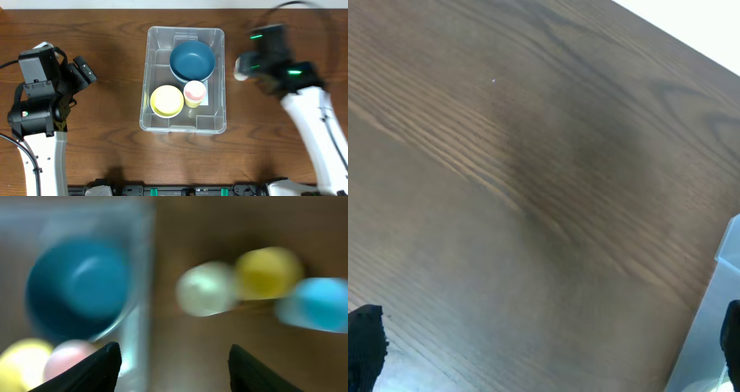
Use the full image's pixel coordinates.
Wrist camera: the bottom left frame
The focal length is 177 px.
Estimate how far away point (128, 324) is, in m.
0.348
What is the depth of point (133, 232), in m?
0.392
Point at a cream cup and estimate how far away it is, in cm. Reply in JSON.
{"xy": [206, 288], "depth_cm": 27.6}
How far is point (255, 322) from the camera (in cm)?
32.9
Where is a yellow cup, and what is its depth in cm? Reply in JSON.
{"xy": [269, 273], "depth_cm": 27.0}
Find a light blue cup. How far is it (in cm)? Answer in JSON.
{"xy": [321, 302], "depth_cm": 25.3}
